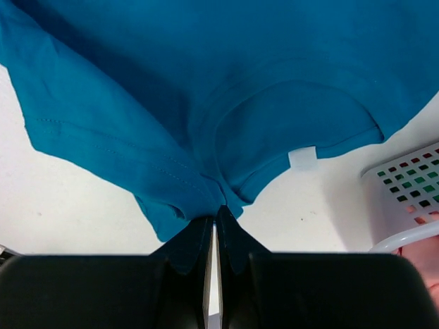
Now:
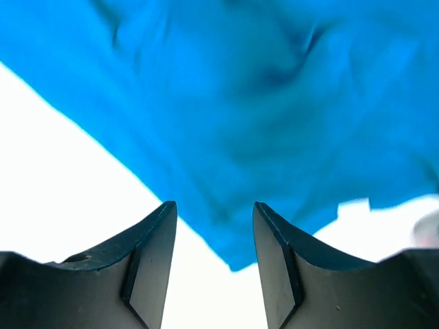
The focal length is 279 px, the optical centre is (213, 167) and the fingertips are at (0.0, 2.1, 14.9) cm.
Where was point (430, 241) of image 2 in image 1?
[371, 184]
